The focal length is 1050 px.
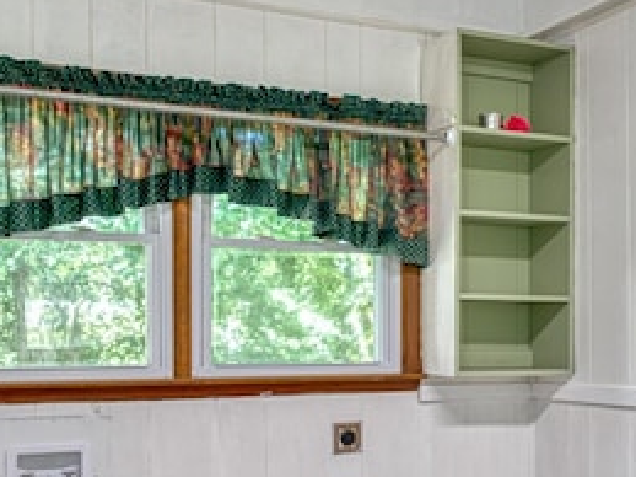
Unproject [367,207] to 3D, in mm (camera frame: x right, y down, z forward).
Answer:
(188, -112, 3964)

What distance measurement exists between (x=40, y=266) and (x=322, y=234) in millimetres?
986

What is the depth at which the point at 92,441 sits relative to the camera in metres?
3.62

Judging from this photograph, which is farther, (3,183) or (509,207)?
(509,207)

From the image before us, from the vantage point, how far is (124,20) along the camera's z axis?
3.79m

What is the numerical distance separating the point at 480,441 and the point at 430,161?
1.14 meters

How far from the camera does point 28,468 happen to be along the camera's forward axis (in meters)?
3.55

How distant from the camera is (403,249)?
4.02m

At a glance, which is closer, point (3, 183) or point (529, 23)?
point (3, 183)

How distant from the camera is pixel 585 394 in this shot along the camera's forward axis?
3.89 meters

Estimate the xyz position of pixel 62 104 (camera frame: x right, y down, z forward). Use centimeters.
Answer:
(-82, -42, 361)

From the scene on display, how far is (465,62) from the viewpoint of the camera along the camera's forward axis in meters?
4.25

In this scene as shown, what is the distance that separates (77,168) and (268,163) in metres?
0.65

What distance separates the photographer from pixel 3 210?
11.6ft

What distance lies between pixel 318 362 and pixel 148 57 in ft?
4.05

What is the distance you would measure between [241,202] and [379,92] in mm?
749

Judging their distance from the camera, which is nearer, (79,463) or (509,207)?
(79,463)

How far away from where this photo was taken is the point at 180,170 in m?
3.73

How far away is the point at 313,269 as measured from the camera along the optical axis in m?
4.00

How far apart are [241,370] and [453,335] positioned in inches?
31.0

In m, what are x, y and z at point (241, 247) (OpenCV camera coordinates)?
(-0.27, 0.04, 3.88)
